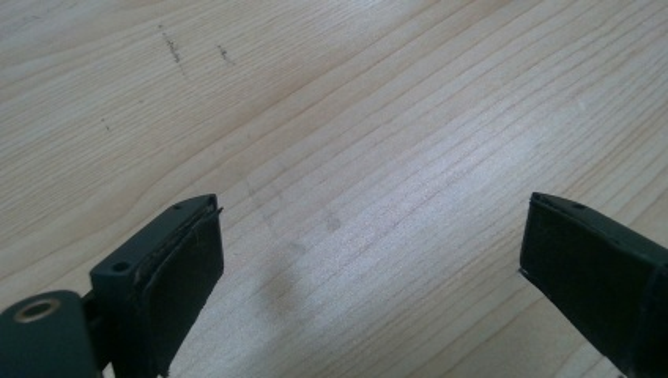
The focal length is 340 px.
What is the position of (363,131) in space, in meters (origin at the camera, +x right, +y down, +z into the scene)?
(0.012, -0.024, 0.144)

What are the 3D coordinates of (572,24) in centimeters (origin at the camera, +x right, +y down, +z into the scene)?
(10.7, -7.4, 15.3)

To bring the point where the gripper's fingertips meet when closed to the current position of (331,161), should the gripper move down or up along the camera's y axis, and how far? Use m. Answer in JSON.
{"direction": "up", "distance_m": 0.019}

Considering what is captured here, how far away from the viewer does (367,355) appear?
11.4cm

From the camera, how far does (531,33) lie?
0.154 m

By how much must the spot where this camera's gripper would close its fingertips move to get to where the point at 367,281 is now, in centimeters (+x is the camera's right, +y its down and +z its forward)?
(0.2, 2.5, 0.9)

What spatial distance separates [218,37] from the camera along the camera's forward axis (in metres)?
0.171

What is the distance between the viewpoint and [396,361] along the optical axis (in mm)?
112

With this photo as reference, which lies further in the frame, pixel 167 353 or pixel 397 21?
pixel 397 21

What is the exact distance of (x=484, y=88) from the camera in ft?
0.479

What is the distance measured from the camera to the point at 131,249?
0.066 meters

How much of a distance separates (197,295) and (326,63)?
118 mm

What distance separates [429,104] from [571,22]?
3.07 inches

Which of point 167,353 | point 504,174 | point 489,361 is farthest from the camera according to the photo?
point 504,174

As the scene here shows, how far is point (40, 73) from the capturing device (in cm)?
17.4

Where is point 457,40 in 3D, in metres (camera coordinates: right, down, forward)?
(0.057, -0.069, 0.156)

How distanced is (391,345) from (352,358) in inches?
0.54

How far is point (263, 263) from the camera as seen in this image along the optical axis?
5.05 inches

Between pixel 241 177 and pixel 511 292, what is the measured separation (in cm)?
11.0

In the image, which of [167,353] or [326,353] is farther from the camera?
[326,353]

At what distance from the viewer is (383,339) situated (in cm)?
11.5

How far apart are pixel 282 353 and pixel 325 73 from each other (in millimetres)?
118

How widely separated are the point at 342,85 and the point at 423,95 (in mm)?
36

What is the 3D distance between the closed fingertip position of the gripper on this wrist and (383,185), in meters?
0.025

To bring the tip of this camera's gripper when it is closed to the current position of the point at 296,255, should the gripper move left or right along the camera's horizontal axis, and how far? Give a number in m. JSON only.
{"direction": "left", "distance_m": 0.024}

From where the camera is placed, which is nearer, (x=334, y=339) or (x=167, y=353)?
(x=167, y=353)

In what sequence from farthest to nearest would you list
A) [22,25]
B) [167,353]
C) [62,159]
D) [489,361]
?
[22,25] → [62,159] → [489,361] → [167,353]
